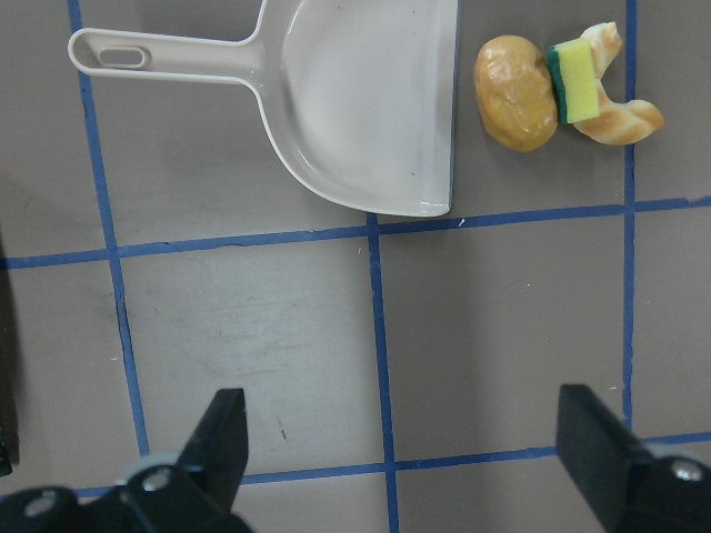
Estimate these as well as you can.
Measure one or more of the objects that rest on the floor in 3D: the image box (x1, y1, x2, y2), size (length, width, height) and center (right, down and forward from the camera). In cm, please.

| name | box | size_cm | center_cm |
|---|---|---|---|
| curved bread croissant | [573, 22, 665, 145] | [10.1, 6.3, 3.6] | [20.9, -14.6, 44.0] |

